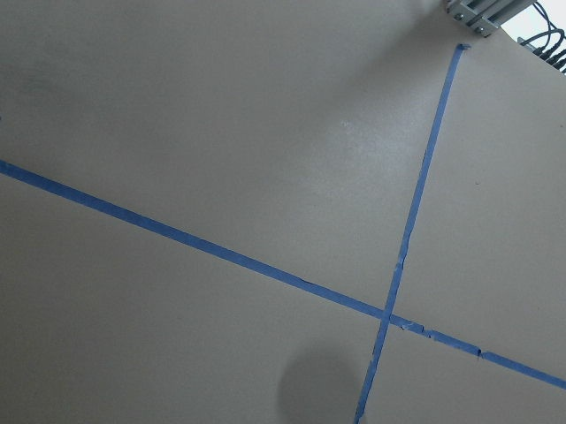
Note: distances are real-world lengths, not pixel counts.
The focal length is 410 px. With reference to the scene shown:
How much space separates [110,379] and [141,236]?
0.120m

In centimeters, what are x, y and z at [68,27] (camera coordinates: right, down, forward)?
(-18.9, -16.4, 36.0)

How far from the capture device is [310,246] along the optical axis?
0.409 metres

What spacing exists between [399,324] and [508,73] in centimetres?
35.6

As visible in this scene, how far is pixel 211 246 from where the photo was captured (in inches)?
14.81

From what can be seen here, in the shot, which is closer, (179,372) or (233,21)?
(179,372)

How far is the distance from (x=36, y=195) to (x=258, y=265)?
0.645 ft

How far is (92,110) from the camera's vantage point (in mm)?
358

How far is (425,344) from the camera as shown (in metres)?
0.437

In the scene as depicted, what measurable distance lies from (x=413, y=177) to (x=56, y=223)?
357 millimetres

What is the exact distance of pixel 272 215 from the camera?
0.400 meters

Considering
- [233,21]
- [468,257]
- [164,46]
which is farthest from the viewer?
[468,257]

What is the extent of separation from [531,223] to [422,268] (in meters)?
0.173

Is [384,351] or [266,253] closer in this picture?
[266,253]

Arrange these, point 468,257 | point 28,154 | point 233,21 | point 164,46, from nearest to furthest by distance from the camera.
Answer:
point 28,154 < point 164,46 < point 233,21 < point 468,257

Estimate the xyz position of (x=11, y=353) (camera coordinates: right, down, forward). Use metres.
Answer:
(-0.209, 0.108, 0.316)

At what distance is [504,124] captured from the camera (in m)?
0.515

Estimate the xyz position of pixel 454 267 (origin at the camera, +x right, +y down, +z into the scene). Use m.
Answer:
(0.192, 0.059, 0.462)

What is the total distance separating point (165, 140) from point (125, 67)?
0.246ft

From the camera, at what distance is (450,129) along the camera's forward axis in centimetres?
48.5

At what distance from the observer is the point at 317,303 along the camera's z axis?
0.404 m

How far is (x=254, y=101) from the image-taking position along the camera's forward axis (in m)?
0.409
